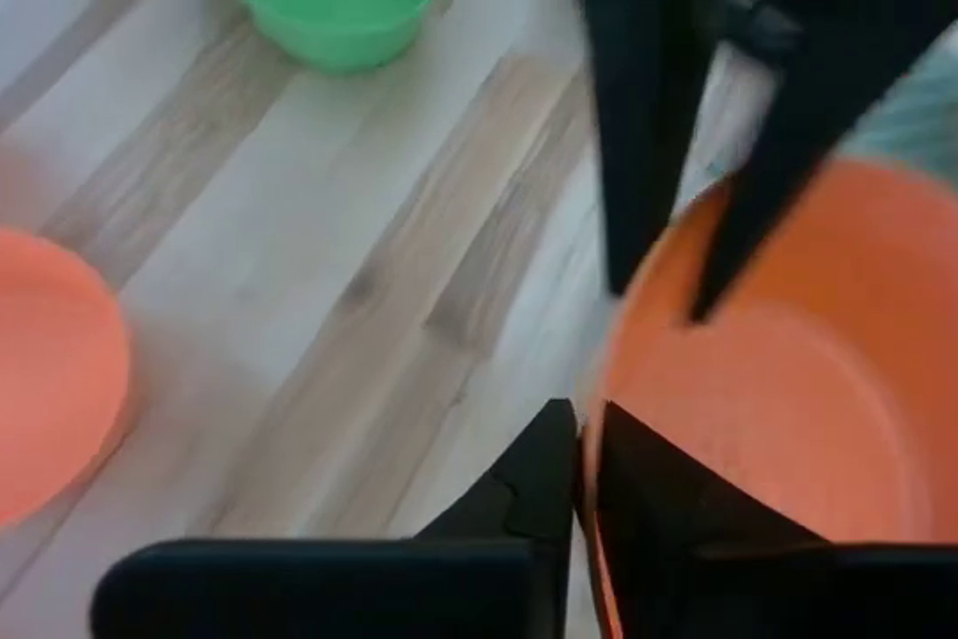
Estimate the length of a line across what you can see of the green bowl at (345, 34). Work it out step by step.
True span ≈ 8.0 cm
Edge pixels: (266, 35), (416, 35)
Apparent span = 416 - 266 = 150 px
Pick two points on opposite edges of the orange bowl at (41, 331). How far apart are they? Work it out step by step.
True span ≈ 10.8 cm
Edge pixels: (43, 240), (43, 503)
Apparent span = 503 - 240 = 263 px
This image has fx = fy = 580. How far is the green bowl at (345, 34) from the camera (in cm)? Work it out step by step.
Depth = focal length × true span / apparent span = 580 × 8.0 / 150 = 30.9 cm
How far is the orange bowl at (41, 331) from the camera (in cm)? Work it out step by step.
Depth = focal length × true span / apparent span = 580 × 10.8 / 263 = 23.8 cm
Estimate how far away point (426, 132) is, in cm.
33.4
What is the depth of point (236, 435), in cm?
26.7
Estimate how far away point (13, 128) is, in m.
0.282
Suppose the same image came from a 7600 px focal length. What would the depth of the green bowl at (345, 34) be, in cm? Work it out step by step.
Depth = focal length × true span / apparent span = 7600 × 8.0 / 150 = 405.3 cm
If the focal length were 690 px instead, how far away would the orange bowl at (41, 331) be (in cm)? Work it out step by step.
Depth = focal length × true span / apparent span = 690 × 10.8 / 263 = 28.3 cm
